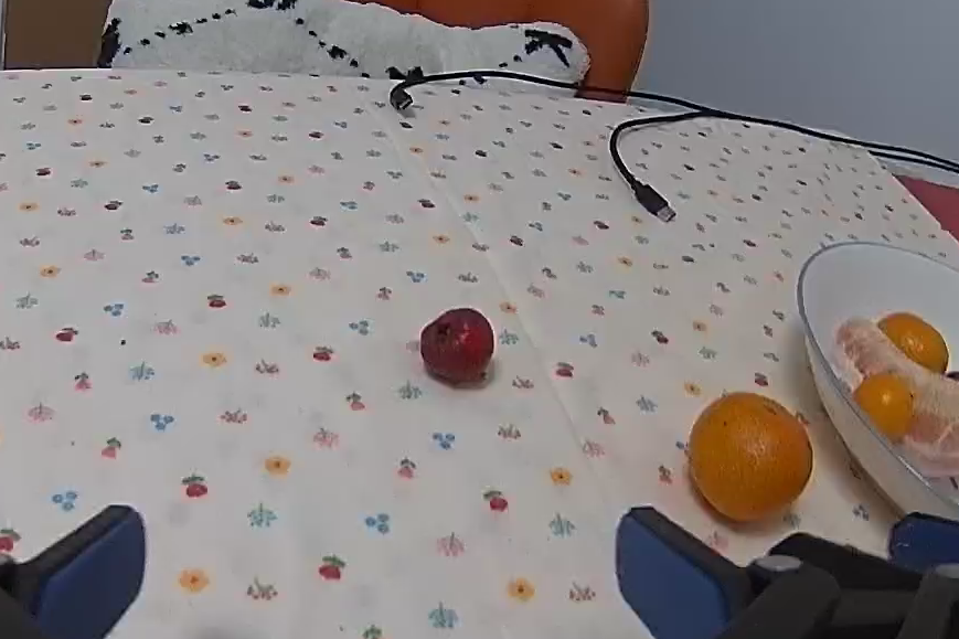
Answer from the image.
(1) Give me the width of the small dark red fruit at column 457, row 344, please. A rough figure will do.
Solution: 1 inch
